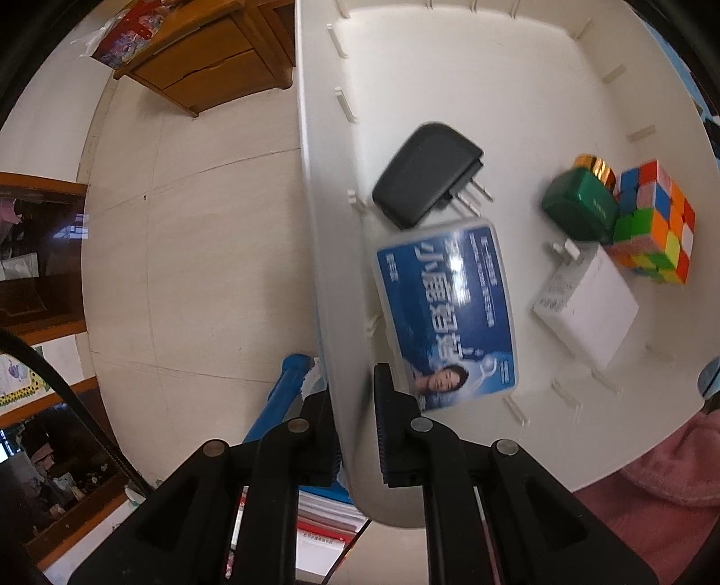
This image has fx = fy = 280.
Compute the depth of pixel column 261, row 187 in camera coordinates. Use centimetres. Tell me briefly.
Roughly 86.0 cm.
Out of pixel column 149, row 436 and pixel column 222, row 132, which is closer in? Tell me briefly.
Pixel column 222, row 132, I think.
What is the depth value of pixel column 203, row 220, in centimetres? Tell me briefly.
Roughly 88.4 cm.
